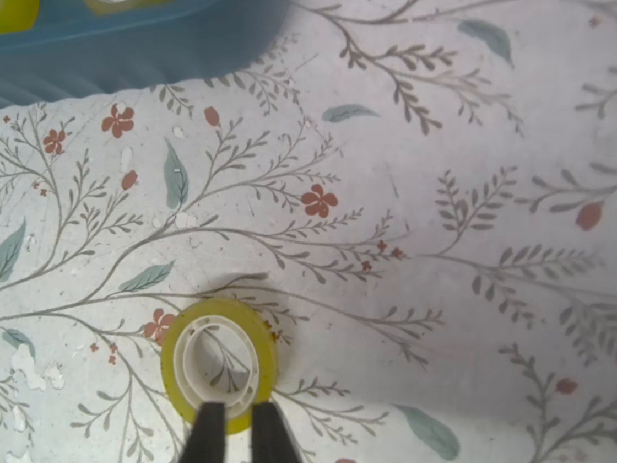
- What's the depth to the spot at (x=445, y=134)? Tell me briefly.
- I'd say 6.7 in.
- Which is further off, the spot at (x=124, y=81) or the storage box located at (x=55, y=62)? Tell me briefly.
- I think the spot at (x=124, y=81).
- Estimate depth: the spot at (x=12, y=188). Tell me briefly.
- Around 6.5 in.
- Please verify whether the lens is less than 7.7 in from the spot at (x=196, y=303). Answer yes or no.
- Yes.
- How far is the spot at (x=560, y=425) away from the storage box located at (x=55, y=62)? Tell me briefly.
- That's roughly 8.9 in.
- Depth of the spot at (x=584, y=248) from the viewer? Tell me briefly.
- The spot at (x=584, y=248) sits about 6.6 in away.
